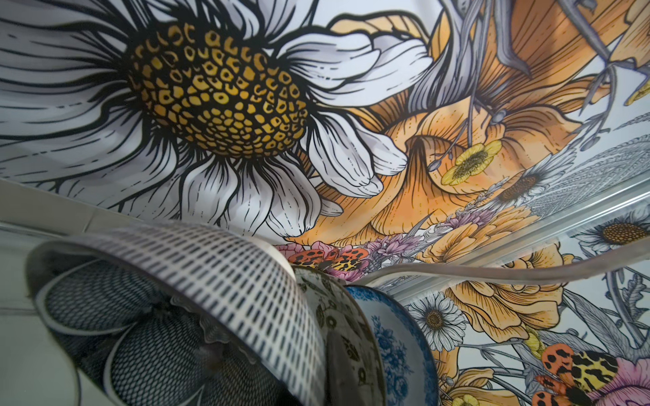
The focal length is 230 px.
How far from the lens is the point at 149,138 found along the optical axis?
0.151 metres

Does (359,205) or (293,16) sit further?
(359,205)

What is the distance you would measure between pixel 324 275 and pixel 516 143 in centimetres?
26.8

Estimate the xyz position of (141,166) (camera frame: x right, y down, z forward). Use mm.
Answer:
(-129, -33, 165)

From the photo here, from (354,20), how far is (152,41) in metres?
0.107

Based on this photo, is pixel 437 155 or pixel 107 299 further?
pixel 437 155

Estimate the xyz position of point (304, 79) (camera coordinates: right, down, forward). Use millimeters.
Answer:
(-9, -81, 145)

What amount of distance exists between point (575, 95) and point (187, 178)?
359 millimetres

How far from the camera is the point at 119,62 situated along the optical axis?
11.8 cm

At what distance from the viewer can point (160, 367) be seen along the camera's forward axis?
0.363ft

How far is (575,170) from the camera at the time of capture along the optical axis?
0.333 meters

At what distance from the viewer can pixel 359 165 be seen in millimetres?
216

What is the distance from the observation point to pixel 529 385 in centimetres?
41.9

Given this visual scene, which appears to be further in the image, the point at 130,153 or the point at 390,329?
the point at 390,329

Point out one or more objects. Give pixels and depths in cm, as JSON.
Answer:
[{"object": "black-dashed white ceramic bowl", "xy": [229, 281], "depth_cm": 5.8}, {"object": "blue-and-white ceramic bowl", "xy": [393, 344], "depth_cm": 20.3}]

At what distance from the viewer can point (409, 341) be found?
0.182 meters

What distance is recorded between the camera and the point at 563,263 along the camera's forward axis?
442 millimetres

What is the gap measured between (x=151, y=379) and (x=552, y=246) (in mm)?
656
